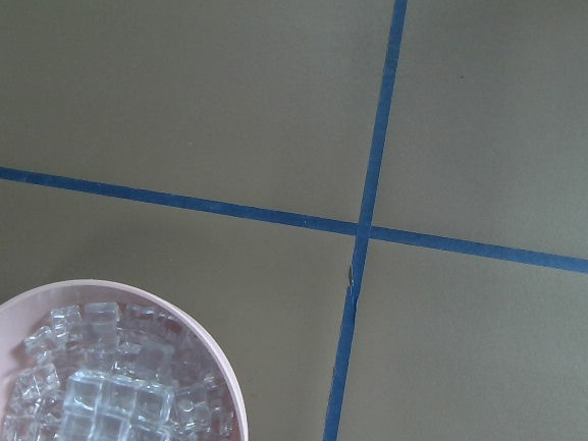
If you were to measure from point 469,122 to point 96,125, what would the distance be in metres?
0.310

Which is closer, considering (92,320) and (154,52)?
(92,320)

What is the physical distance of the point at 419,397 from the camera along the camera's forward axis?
0.351m

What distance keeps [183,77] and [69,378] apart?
24.9 centimetres

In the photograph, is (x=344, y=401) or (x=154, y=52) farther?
(x=154, y=52)

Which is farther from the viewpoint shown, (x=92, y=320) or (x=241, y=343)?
(x=241, y=343)

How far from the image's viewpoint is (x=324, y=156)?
38.1 centimetres

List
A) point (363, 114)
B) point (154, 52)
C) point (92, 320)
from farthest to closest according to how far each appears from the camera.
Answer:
point (154, 52) → point (363, 114) → point (92, 320)

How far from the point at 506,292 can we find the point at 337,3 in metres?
0.271

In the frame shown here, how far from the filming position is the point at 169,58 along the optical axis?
406mm

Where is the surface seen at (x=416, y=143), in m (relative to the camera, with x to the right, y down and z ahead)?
(0.097, -0.062, 0.374)

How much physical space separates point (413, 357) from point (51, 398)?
26.1 cm

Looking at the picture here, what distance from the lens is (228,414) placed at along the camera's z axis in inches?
12.52

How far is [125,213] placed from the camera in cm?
39.4

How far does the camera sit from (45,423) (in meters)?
0.330

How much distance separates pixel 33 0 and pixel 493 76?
0.407 meters

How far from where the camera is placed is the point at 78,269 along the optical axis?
0.393m

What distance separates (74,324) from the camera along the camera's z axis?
332mm

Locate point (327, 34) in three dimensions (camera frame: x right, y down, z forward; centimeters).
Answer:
(2.8, -15.6, 39.2)

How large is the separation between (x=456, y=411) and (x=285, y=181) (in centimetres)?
21.8

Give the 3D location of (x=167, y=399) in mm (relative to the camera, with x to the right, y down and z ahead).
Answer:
(-85, 121, 319)

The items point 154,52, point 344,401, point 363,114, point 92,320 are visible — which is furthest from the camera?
point 154,52

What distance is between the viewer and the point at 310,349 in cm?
36.4
